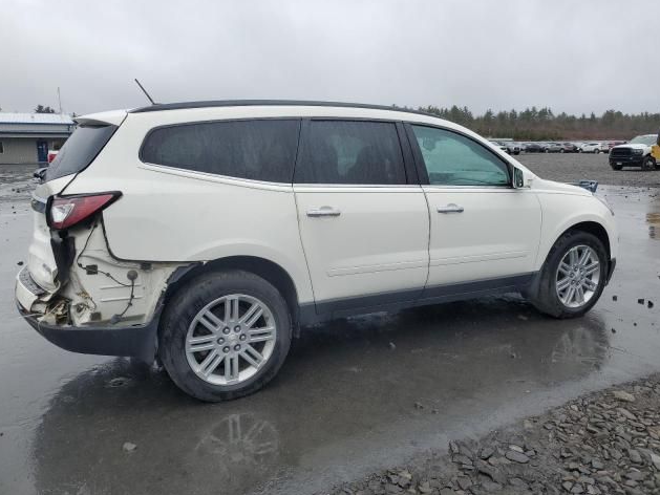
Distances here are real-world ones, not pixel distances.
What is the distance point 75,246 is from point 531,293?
385cm

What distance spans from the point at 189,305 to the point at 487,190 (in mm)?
2638

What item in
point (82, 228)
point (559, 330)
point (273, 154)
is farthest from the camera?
point (559, 330)

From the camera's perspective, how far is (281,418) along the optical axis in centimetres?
352

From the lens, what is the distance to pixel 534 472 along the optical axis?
2.92 m

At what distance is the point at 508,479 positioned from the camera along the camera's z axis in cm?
286

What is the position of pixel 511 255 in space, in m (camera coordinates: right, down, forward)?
(1.56, 0.07, 4.86)

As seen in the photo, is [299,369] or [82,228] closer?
[82,228]

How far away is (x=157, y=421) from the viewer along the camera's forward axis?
11.4 ft

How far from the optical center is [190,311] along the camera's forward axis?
3512 mm

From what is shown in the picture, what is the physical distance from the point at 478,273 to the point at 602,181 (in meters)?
19.7

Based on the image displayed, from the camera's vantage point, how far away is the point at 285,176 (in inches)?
153

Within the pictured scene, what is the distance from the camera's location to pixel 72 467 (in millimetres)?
3009

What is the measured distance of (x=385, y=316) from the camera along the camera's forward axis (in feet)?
18.0

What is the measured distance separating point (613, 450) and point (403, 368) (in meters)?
1.54

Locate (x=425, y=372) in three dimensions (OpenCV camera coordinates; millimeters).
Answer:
(705, 925, 4182)

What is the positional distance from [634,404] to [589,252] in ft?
6.52

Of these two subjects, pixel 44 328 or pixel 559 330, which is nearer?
pixel 44 328

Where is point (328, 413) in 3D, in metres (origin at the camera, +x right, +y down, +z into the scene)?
(-0.01, 1.05, 3.58)

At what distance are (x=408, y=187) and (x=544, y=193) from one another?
1.47 m

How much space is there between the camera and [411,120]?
4.52 meters

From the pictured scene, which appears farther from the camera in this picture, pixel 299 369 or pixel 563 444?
pixel 299 369

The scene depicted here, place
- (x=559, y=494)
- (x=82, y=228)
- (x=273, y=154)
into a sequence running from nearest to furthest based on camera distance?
1. (x=559, y=494)
2. (x=82, y=228)
3. (x=273, y=154)
